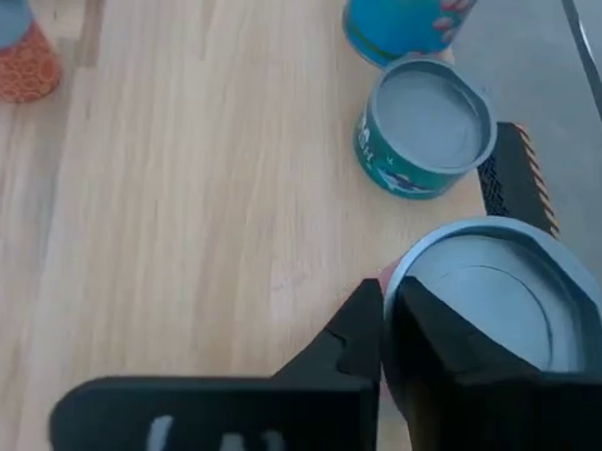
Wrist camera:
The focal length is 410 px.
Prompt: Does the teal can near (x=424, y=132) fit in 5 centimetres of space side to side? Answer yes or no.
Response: no

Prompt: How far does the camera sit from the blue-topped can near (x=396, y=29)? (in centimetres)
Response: That's 21.0 centimetres.

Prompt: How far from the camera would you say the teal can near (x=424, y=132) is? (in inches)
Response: The camera is 7.5 inches from the teal can near (x=424, y=132).

